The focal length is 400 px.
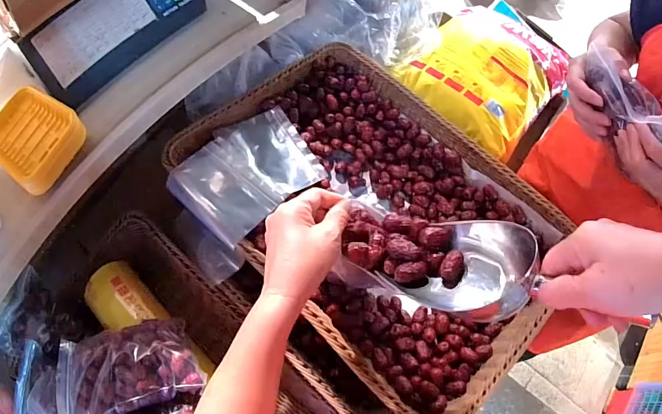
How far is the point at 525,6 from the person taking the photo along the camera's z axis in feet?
6.457

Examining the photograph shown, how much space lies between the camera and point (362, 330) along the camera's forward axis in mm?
510

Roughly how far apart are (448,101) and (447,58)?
11.5cm

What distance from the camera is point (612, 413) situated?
3.512ft

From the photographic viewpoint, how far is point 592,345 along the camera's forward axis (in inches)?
49.81

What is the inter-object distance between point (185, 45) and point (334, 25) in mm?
305

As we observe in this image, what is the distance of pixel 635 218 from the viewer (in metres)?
0.440

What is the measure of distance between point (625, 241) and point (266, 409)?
0.960 feet

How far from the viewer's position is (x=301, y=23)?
28.24 inches

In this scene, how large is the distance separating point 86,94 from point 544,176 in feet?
2.395

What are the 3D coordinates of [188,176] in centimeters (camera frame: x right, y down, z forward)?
(-21.1, -5.0, 56.8)

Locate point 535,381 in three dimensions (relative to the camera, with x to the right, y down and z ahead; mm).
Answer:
(732, 613, 1204)

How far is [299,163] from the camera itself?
0.614m

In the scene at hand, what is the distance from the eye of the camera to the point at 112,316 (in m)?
0.505

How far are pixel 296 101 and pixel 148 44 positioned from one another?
268 millimetres

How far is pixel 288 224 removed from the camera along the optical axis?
1.121 feet

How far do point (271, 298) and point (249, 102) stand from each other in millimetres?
411

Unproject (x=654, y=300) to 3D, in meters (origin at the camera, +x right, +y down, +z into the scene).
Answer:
(0.181, 0.045, 0.167)
